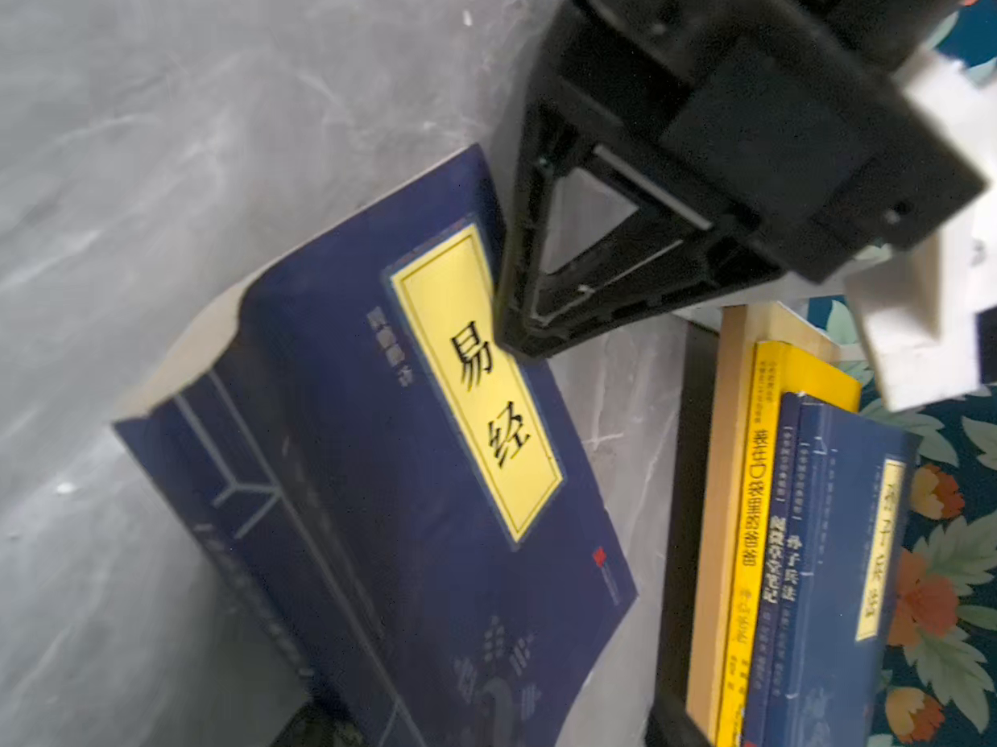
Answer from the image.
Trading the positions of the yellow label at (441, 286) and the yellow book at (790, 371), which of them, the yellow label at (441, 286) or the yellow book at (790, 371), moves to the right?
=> the yellow label
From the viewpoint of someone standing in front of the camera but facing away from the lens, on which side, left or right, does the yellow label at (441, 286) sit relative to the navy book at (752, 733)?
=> left
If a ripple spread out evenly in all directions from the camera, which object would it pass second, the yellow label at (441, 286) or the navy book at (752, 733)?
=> the navy book
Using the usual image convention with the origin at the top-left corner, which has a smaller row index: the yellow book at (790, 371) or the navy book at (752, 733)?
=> the yellow book
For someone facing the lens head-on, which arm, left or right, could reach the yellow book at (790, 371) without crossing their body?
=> left
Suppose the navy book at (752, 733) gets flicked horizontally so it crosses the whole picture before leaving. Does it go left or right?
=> left
